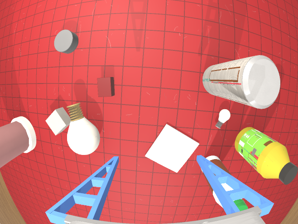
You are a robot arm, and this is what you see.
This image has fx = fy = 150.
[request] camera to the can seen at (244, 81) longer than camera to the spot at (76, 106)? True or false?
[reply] false
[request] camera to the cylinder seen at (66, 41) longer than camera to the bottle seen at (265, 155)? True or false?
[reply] true
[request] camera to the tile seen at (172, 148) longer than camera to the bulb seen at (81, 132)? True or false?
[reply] true
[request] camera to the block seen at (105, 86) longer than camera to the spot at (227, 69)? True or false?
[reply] true
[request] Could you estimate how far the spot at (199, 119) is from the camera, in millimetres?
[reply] 258 millimetres
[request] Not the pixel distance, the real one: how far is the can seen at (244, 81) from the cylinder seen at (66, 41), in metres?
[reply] 0.270 metres
